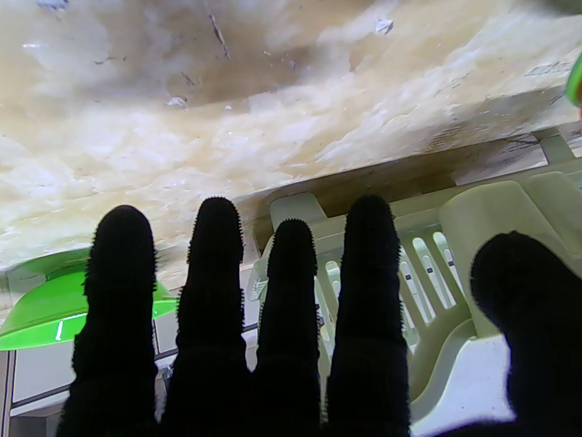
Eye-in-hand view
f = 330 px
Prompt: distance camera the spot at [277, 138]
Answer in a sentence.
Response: That's 20.8 centimeters.

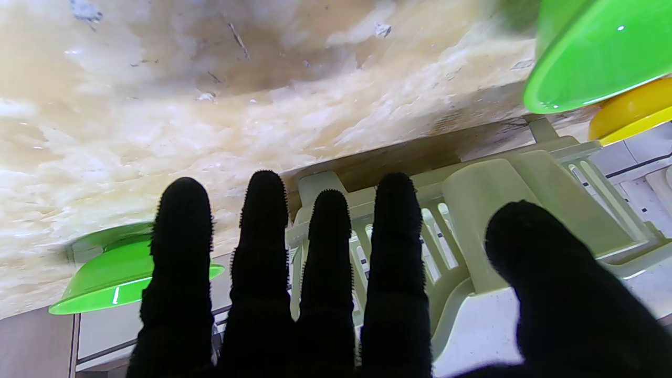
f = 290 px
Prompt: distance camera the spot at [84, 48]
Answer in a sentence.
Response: That's 10.9 centimeters.

